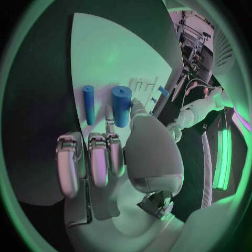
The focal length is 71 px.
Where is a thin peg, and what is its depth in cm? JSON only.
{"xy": [88, 104], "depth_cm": 8.2}
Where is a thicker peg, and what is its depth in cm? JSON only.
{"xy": [121, 105], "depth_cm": 11.4}
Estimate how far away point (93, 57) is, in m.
0.07
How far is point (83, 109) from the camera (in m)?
0.10
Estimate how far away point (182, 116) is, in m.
0.33
